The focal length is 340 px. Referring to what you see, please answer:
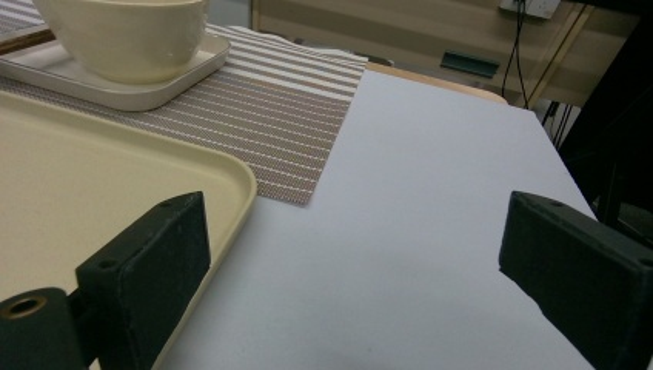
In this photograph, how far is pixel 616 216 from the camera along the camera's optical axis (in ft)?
3.298

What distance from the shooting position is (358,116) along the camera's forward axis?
0.955 ft

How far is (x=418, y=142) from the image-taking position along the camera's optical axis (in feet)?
0.896

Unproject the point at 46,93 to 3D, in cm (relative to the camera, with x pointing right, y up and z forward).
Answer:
(-20.1, 6.6, 23.9)

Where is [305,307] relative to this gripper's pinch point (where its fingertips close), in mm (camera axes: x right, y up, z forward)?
(-17, -47, 32)

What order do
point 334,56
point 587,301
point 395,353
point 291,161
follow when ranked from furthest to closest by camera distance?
point 334,56
point 291,161
point 395,353
point 587,301

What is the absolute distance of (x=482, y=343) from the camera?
0.474 feet

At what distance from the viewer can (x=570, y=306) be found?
75 millimetres

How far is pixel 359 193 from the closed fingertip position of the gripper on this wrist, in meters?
0.099

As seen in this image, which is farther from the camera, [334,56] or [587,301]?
[334,56]

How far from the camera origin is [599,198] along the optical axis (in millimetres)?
1066

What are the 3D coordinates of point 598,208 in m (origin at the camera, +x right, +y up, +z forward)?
(0.856, -0.077, 1.043)

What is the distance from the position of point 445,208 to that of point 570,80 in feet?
4.579

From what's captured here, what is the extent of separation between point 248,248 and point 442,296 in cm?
9.6

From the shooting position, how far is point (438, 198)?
22.0 cm

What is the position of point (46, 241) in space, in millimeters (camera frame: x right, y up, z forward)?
(-123, -25, 147)

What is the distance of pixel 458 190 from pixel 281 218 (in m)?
0.125

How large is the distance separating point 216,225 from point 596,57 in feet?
4.971

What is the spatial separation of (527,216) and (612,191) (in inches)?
48.69

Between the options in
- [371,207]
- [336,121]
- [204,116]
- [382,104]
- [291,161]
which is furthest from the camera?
[382,104]

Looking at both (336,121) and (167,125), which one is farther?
(336,121)

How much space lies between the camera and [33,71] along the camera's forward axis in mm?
233

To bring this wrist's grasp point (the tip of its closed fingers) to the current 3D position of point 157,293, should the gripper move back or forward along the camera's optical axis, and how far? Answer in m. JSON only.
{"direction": "back", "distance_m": 0.041}

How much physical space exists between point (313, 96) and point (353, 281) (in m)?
0.198

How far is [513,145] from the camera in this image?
0.976 ft

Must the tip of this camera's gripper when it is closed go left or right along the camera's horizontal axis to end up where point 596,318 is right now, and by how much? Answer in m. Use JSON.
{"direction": "right", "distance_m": 0.047}

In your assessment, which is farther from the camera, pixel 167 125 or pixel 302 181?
pixel 167 125
